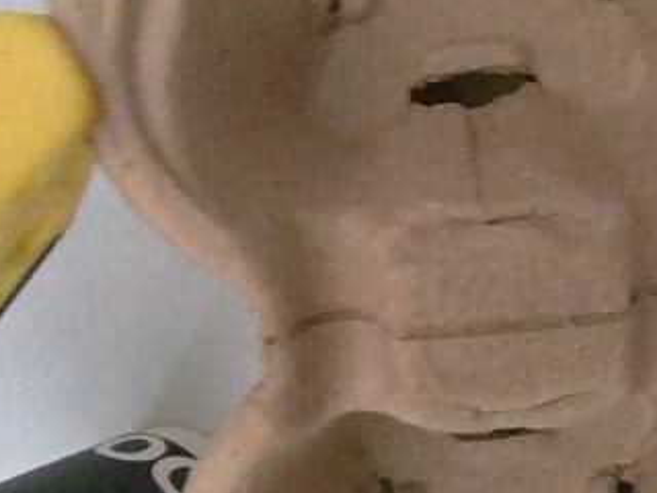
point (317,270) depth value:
0.106 m
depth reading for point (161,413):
0.256 m
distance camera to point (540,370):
0.103 m
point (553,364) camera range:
0.104 m
